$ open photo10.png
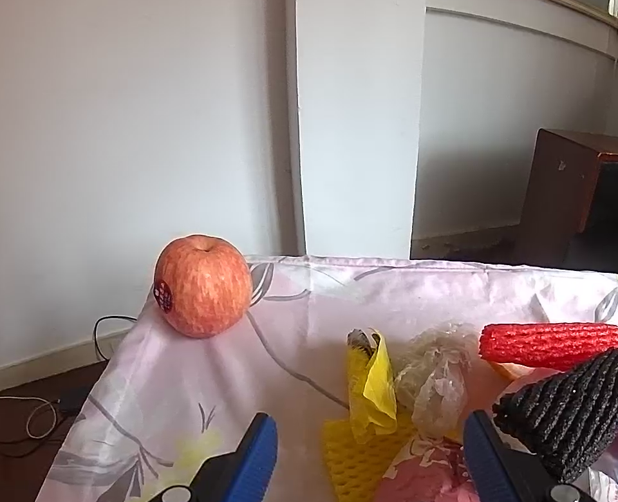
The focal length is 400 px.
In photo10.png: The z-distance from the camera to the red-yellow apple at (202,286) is 28.7 cm.
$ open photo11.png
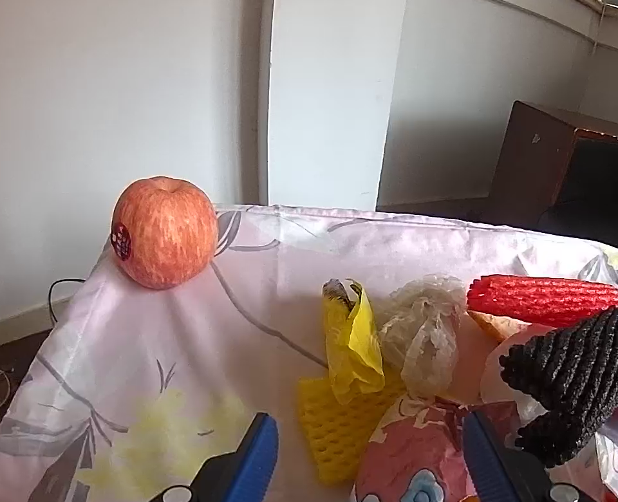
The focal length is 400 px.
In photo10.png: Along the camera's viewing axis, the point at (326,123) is 78.9 cm out.
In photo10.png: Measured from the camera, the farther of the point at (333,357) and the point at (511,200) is the point at (511,200).
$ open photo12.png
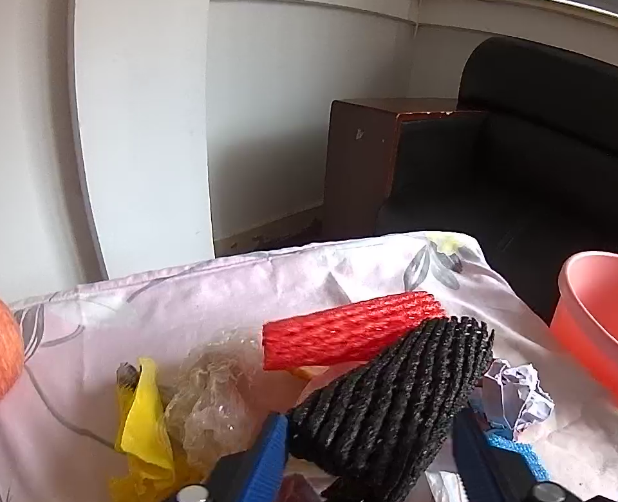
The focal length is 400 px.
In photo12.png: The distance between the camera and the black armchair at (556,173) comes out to 92.0 cm.
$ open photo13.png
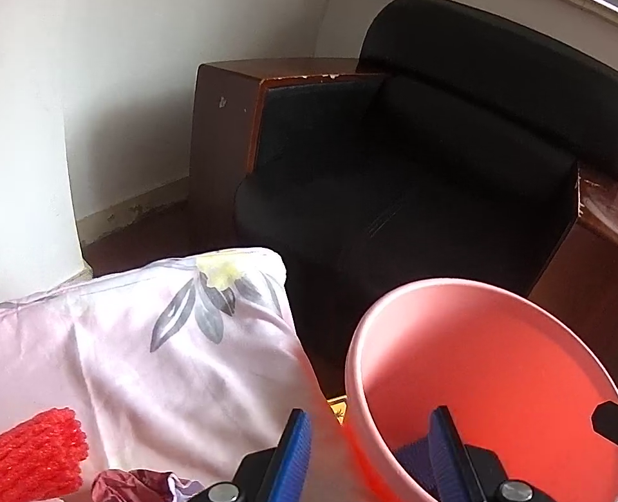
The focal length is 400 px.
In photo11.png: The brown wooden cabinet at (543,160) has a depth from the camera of 73.8 cm.
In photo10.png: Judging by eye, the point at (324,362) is 28.2 cm from the camera.
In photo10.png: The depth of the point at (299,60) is 71.3 cm.
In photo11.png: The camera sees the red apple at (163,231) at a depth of 25.4 cm.
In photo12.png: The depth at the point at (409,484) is 10.3 cm.
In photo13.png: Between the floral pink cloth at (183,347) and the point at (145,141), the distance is 103.0 cm.
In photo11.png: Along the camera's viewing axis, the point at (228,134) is 86.6 cm out.
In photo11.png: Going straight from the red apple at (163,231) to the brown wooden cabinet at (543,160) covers 78.9 cm.
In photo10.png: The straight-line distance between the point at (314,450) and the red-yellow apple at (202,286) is 14.3 cm.
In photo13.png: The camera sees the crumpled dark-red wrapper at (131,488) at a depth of 15.3 cm.
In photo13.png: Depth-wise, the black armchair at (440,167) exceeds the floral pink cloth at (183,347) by 68.4 cm.
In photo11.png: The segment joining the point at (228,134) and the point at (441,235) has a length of 66.3 cm.
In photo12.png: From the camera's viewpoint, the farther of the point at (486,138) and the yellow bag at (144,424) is the point at (486,138).
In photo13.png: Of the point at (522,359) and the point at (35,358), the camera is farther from the point at (522,359).
